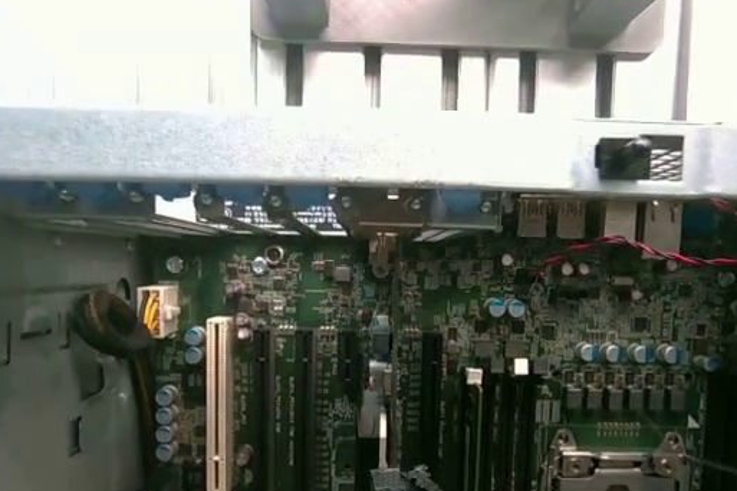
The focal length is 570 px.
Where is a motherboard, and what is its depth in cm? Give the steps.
Position in the image: (525, 366)
Opposite edges: (157, 375), (706, 390)
Apparent size = sqrt((706 - 157)^2 + (390 - 375)^2) = 549 px
Real size ≈ 27.2 cm
Distance = focal length * real size / apparent size = 570 * 27.2 / 549 = 28.2 cm
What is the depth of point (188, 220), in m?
0.188
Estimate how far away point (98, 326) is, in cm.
21.2
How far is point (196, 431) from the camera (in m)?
0.279
